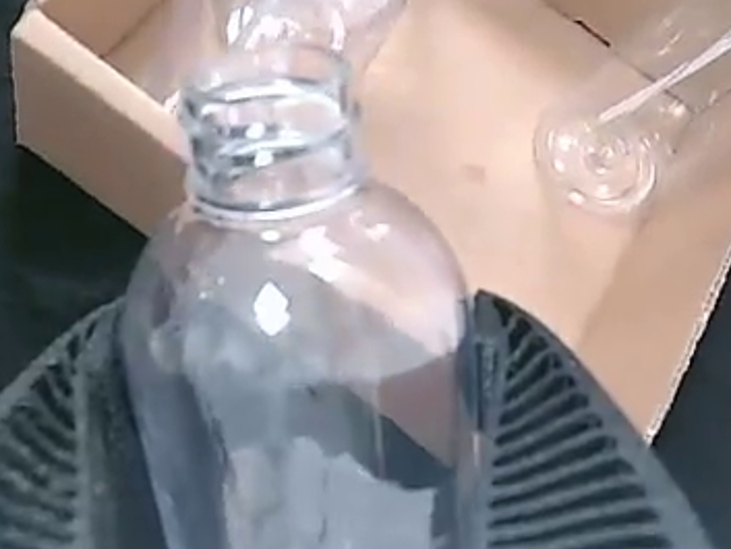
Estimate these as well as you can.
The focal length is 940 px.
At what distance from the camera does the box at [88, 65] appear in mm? Roughly 183 mm.
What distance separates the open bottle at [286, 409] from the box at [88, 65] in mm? It comes to 103 mm.
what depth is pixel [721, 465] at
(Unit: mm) I'd say 263 mm.
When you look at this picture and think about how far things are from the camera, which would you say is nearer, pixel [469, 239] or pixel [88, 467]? I'd say pixel [88, 467].
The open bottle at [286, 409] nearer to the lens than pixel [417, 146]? yep
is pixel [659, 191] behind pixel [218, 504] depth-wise yep
